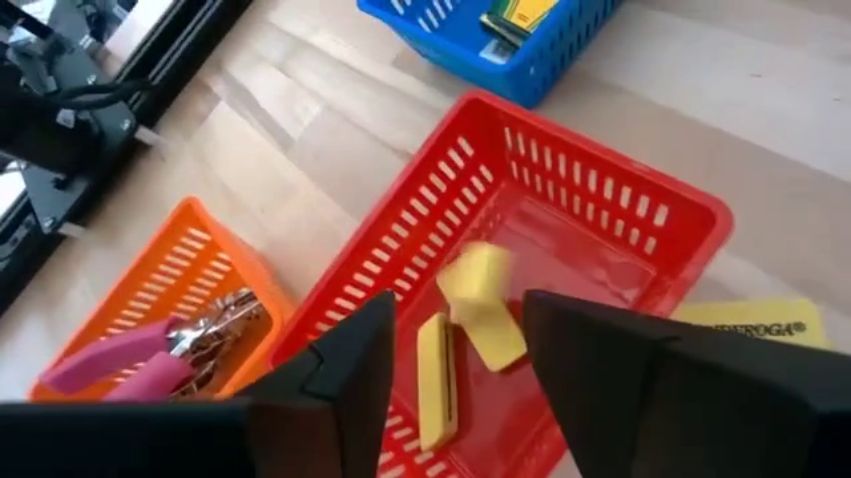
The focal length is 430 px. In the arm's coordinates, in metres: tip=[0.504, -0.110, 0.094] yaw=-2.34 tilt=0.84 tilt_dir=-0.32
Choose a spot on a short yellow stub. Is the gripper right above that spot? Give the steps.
Short yellow stub: at (479, 295)
Spot straight below the gripper: (544, 351)
Offset right in the image ≈ -0.022 m
Offset up in the image ≈ 0.023 m
Image right, in the arm's axes = (cos(yaw), sin(yaw)) = (cos(-2.34), sin(-2.34)) = (-0.696, -0.718)
Image up, in the arm's axes = (-sin(yaw), cos(yaw)) = (0.718, -0.696)
Move = offset right × image right + offset up × image up = -0.022 × (-0.696, -0.718) + 0.023 × (0.718, -0.696) = (0.032, 0.000) m
Goal = tip + move = (0.504, -0.110) + (0.032, 0.000) = (0.536, -0.110) m
Length of the move = √(0.032² + 0.000²) = 0.032 m
Lined up (within 0.02 m)? 0.032 ≥ 0.02, so no
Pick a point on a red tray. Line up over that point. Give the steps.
Red tray: at (605, 199)
Spot straight below the gripper: (544, 351)
Offset right in the image ≈ 0.036 m
Offset up in the image ≈ 0.055 m
Image right, in the arm's axes = (cos(yaw), sin(yaw)) = (cos(-2.34), sin(-2.34)) = (-0.696, -0.718)
Image up, in the arm's axes = (-sin(yaw), cos(yaw)) = (0.718, -0.696)
Move = offset right × image right + offset up × image up = 0.036 × (-0.696, -0.718) + 0.055 × (0.718, -0.696) = (0.014, -0.064) m
Goal = tip + move = (0.504, -0.110) + (0.014, -0.064) = (0.518, -0.174) m
Length of the move = √(0.014² + (-0.064)²) = 0.066 m
Lined up before the move (within 0.02 m)? 0.066 ≥ 0.02, so no
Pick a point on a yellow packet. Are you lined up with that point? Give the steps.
Yellow packet: at (751, 323)
Spot straight below the gripper: (544, 351)
Offset right in the image ≈ 0.079 m
Offset up in the image ≈ 0.005 m
Image right, in the arm's axes = (cos(yaw), sin(yaw)) = (cos(-2.34), sin(-2.34)) = (-0.696, -0.718)
Image up, in the arm's axes = (-sin(yaw), cos(yaw)) = (0.718, -0.696)
Move = offset right × image right + offset up × image up = 0.079 × (-0.696, -0.718) + 0.005 × (0.718, -0.696) = (-0.051, -0.060) m
Goal = tip + move = (0.504, -0.110) + (-0.051, -0.060) = (0.453, -0.170) m
Length of the move = √((-0.051)² + (-0.060)²) = 0.079 m
Lined up (within 0.02 m)? 0.079 ≥ 0.02, so no
